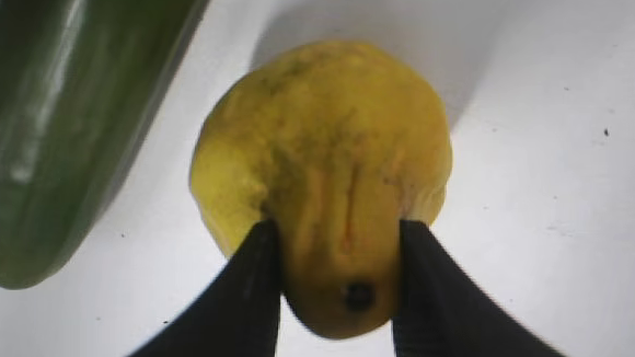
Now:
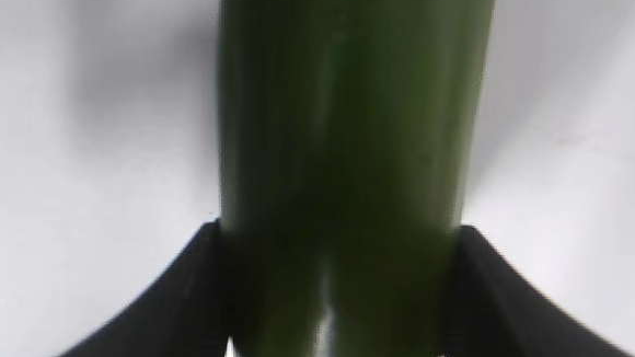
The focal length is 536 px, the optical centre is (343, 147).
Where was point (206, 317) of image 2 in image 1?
on the gripper
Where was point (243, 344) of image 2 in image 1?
on the gripper
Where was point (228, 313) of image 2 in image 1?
on the gripper
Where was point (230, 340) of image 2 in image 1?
on the gripper
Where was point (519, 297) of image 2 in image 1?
on the gripper
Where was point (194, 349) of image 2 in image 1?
on the gripper
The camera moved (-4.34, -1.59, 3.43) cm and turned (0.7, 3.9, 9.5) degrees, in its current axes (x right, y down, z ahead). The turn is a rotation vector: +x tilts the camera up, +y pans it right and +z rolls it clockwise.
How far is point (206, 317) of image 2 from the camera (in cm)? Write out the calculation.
Same point in image 1: it moves with the camera, so can't triangulate
Depth: about 9.1 cm
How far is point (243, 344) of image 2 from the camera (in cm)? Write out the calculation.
Same point in image 1: it moves with the camera, so can't triangulate
Depth: about 10.6 cm
